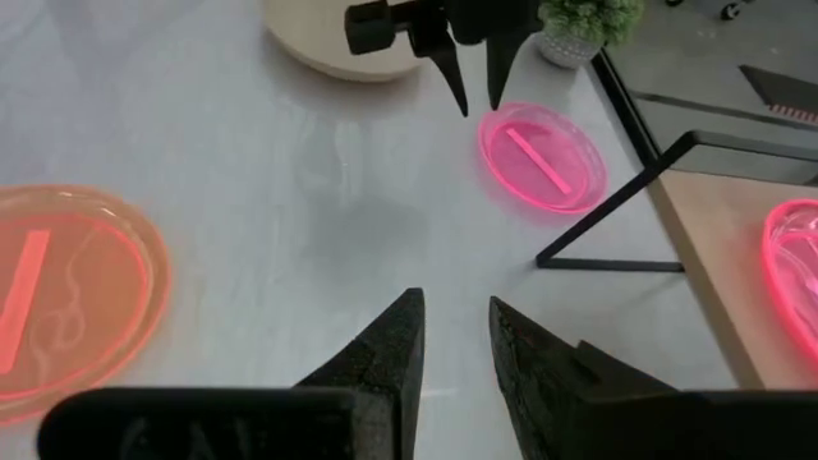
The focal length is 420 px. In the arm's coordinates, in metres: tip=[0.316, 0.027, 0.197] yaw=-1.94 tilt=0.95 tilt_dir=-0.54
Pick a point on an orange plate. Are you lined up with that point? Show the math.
Orange plate: pixel (83, 262)
Going straight down, the gripper lands at: (356, 422)
Gap right in the picture ~ -0.193 m
Gap up in the picture ~ 0.089 m
Picture right, in the arm's axes = (cos(yaw), sin(yaw)) = (cos(-1.94), sin(-1.94)) = (-0.361, -0.933)
Picture up, in the arm's axes = (-sin(yaw), cos(yaw)) = (0.933, -0.361)
Move = gap right * picture right + gap up * picture up = -0.193 * (-0.361, -0.933) + 0.089 * (0.933, -0.361) = (0.153, 0.148) m
Target = tip + move = (0.316, 0.027) + (0.153, 0.148) = (0.469, 0.175) m
Distance to move = sqrt(0.153**2 + 0.148**2) = 0.213 m
Lined up (within 0.02 m)? 0.213 >= 0.02, so no
